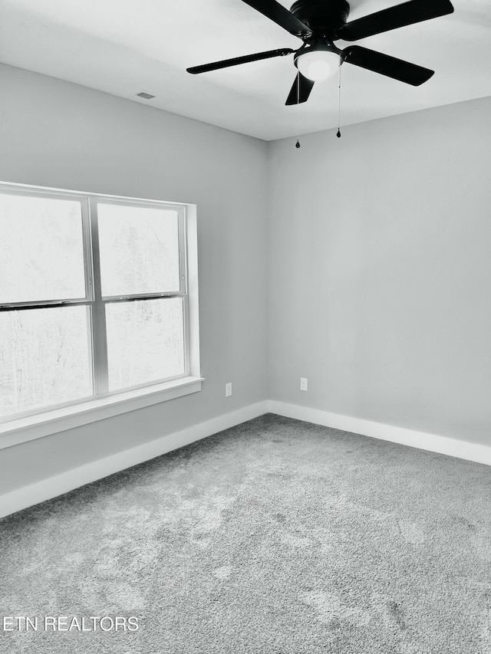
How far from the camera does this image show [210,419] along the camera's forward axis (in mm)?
4043

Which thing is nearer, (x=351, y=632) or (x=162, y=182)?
(x=351, y=632)

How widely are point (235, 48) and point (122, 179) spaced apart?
117cm

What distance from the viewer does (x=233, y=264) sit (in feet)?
13.6

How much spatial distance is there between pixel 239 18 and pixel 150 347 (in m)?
2.24

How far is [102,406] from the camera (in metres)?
3.17

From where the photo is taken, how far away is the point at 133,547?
2461mm

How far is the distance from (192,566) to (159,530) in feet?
1.21

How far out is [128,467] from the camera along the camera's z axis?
3.39m

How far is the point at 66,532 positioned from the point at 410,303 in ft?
9.03

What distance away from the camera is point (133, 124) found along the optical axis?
3254 millimetres

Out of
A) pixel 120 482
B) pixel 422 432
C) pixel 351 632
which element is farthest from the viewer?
pixel 422 432

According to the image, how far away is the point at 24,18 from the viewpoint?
2096mm

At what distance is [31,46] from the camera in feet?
7.79

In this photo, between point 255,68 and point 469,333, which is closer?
point 255,68

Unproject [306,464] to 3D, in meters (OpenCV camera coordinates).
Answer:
(0.43, 0.97, 3.46)

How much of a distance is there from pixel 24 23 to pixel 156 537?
2501 millimetres

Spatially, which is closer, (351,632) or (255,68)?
(351,632)

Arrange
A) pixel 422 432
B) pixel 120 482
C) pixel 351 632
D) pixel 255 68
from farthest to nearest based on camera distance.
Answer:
pixel 422 432, pixel 120 482, pixel 255 68, pixel 351 632

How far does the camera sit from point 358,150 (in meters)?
3.85

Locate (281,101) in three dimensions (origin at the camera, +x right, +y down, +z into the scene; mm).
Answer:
(234, -1482, 3230)

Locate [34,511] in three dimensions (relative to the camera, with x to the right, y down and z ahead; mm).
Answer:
(-1197, 1051, 2795)

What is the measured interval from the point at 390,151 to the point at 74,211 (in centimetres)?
232
